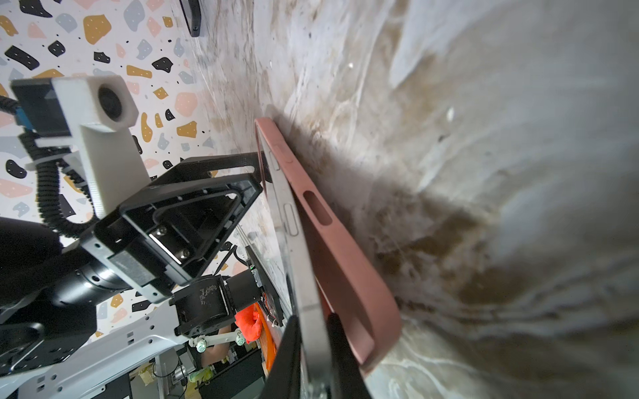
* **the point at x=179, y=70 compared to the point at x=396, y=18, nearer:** point at x=396, y=18
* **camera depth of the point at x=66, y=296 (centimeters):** 18.2
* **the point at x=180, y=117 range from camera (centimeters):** 59.6
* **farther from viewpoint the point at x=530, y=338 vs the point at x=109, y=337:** point at x=109, y=337
